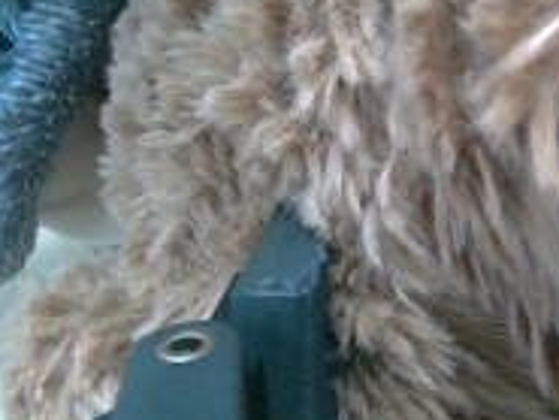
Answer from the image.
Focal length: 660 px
Depth reading at the spot at (451, 206)?
1) 10.9cm
2) 7.0cm
=> 2
Say how far the spot at (327, 294) is from the spot at (406, 101).
=> 2.5cm
How far is the spot at (469, 125) from where the picture was taken?
1) 6.7cm
2) 1.9cm
3) 3.5cm
4) 1.0cm
=> 1
What is the distance between the camera and the spot at (1, 191)?
1) 31.2cm
2) 18.7cm
=> 2
